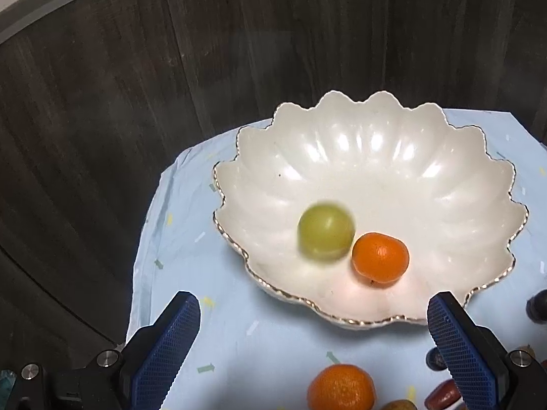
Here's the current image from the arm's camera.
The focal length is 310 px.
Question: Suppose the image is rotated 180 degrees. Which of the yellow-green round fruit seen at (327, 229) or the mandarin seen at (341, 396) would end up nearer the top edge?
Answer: The mandarin

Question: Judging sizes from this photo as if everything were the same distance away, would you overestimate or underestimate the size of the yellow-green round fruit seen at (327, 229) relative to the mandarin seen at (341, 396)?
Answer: Underestimate

